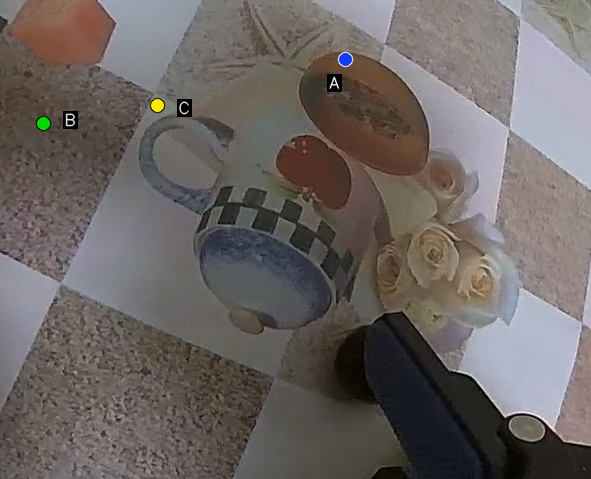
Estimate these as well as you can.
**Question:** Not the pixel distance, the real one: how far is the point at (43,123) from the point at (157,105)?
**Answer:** 1.4 inches

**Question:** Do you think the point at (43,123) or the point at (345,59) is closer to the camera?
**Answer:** The point at (43,123)

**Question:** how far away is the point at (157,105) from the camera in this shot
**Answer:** 6.0 inches

